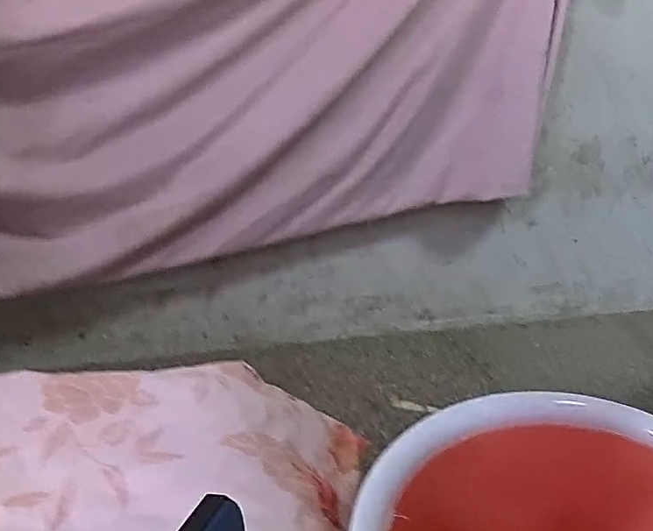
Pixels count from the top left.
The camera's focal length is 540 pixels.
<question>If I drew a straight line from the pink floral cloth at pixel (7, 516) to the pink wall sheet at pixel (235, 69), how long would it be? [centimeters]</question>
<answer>87.1 centimeters</answer>
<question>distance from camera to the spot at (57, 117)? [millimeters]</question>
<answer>The depth is 866 millimeters.</answer>
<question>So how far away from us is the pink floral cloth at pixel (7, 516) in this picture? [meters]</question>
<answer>The depth is 0.214 meters.</answer>
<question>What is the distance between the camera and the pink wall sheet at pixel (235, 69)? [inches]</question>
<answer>It's 37.2 inches away.</answer>
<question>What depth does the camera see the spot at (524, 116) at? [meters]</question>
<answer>Around 1.089 meters.</answer>
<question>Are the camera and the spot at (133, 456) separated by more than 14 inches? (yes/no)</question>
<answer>no</answer>
